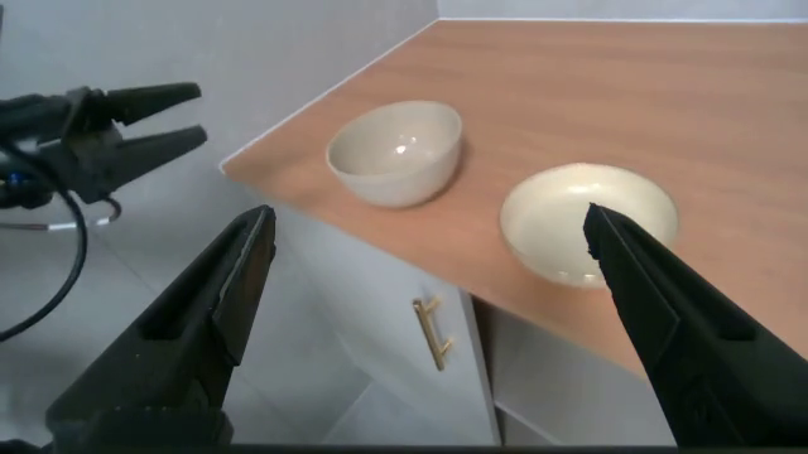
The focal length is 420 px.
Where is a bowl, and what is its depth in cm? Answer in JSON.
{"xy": [394, 150], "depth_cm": 50.1}
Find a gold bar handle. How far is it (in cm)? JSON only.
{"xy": [438, 348], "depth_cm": 51.3}
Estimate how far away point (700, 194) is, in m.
0.370
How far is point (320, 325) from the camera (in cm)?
90.7
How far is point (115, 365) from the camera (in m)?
0.070
